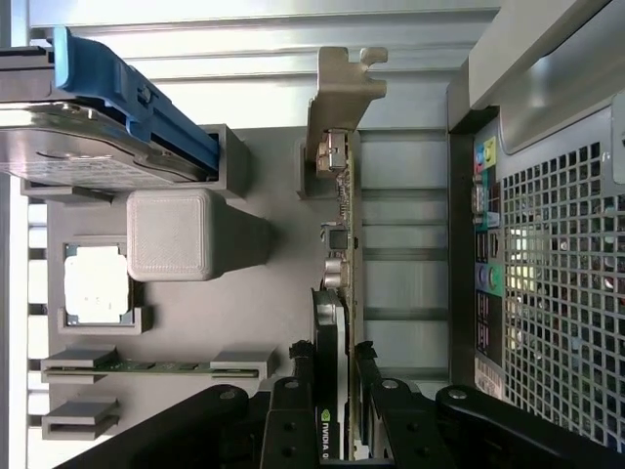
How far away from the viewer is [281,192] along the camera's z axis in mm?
256

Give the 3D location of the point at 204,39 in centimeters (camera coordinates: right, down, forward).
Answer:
(-7.5, -14.0, 26.8)

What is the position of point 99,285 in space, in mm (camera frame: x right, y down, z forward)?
(-137, 30, 247)

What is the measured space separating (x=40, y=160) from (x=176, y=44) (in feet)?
0.50

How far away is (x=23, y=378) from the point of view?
0.899 ft

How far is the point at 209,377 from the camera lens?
0.764 feet

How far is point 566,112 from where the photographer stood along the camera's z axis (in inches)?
5.86

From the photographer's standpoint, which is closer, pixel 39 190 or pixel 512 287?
pixel 512 287

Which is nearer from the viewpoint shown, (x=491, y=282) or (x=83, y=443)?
(x=491, y=282)

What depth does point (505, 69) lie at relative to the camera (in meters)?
0.16

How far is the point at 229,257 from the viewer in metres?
0.14

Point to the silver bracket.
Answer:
(344, 93)

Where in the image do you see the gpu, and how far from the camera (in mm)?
(342,244), 157 mm

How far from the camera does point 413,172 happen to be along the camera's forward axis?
255 mm

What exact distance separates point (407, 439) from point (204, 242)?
0.08 meters

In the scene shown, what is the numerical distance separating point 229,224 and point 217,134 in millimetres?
100

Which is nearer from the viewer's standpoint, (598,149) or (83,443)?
(598,149)

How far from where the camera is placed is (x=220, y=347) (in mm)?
257

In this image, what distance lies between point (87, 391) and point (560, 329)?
28.4 centimetres
